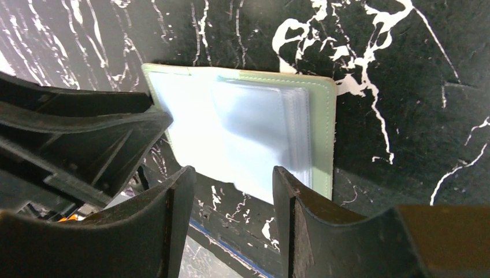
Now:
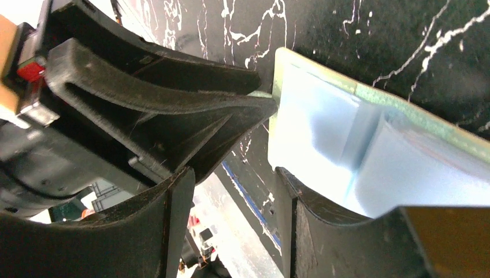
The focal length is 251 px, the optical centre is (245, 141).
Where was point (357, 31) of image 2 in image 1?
[170, 39]
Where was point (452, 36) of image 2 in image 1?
[204, 21]
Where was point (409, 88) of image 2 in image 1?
[207, 59]
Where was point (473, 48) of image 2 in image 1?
[214, 24]
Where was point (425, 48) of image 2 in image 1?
[199, 33]
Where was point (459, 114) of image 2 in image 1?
[233, 63]
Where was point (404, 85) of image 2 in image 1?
[205, 59]
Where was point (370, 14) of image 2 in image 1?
[169, 26]
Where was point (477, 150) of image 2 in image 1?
[247, 78]
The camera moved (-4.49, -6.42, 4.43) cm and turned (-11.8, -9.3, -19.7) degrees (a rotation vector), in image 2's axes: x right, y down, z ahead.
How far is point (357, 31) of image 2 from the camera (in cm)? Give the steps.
Match in image 1: (170, 39)
Lens distortion: small
With the camera's turn undone = (170, 39) rotated by (11.8, 9.3, 19.7) degrees = (257, -38)
Disparity in x = 257 − 357 = -100 px
Pixels from centre = 257 − 245 = 12 px
Depth = (focal length × move right − pixels from centre × move ahead) / disparity = (251 × (-4.49) − 12 × 4.43) / (-100) = (-1126.99 − 53.16) / (-100) = -1180.15 / (-100) = 11.8 cm
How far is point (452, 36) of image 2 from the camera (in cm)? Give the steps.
Match in image 1: (204, 21)
Lens distortion: small
With the camera's turn undone = (204, 21) rotated by (11.8, 9.3, 19.7) degrees = (300, -50)
Disparity in x = 300 − 452 = -152 px
Pixels from centre = 300 − 245 = 55 px
Depth = (focal length × move right − pixels from centre × move ahead) / disparity = (251 × (-4.49) − 55 × 4.43) / (-152) = (-1126.99 − 243.65) / (-152) = -1370.64 / (-152) = 9.0 cm
